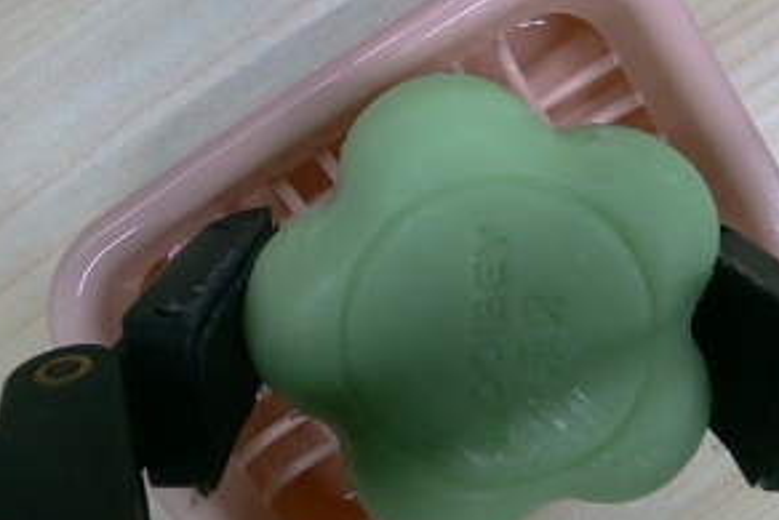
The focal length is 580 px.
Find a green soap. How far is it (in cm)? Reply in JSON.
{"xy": [470, 297], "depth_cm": 7.0}
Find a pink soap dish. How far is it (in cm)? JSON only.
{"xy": [566, 22], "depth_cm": 11.4}
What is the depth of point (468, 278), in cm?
7.0
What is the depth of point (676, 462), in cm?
7.6
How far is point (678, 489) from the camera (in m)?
0.137
